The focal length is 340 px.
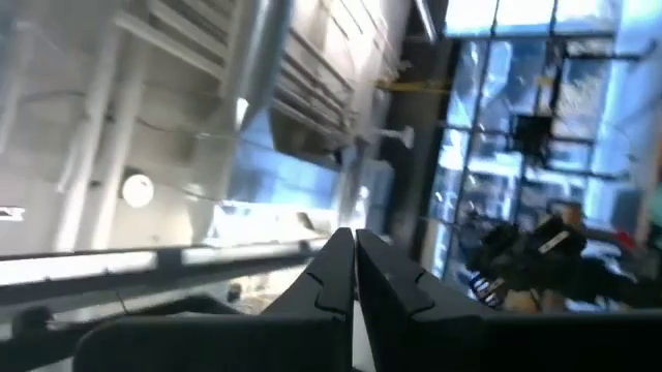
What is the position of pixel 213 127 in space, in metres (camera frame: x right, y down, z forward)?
(-0.828, -0.408, 2.402)

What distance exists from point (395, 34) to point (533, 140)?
2.211 meters

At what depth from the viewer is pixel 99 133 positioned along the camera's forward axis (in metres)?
1.946

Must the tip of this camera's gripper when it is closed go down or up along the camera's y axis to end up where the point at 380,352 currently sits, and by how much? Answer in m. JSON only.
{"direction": "down", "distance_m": 0.021}

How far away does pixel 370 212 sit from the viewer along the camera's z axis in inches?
165.85

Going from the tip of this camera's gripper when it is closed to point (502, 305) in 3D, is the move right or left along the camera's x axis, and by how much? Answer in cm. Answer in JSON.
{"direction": "right", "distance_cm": 26.7}

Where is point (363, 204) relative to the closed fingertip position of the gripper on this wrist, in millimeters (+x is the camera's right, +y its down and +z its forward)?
(388, 209, 3889)

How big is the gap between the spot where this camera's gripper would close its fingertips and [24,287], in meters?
1.573

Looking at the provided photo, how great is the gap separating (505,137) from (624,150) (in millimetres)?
1118

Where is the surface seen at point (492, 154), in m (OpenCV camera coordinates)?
(1.939, -0.361, 3.998)

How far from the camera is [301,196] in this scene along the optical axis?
10.247 ft

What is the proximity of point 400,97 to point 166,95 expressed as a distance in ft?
10.114

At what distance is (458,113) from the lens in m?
4.216

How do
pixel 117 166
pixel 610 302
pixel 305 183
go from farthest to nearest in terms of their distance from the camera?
pixel 305 183 → pixel 117 166 → pixel 610 302

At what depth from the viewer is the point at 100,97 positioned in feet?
6.205

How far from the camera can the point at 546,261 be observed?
526mm

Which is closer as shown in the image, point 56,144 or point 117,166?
point 56,144

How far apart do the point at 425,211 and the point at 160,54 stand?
10.661 feet

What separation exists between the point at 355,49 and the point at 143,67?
2.545m

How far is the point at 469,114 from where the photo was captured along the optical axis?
13.651 ft

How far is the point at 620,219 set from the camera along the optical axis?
1830mm

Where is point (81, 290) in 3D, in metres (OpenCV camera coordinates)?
(-0.993, 0.424, 1.333)

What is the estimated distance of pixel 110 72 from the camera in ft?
6.292

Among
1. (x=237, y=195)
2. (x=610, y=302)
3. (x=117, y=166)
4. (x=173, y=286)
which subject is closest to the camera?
(x=610, y=302)

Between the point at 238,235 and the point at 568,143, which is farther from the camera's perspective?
the point at 568,143

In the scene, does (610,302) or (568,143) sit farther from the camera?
(568,143)

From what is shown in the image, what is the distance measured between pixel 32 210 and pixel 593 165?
4.745 meters
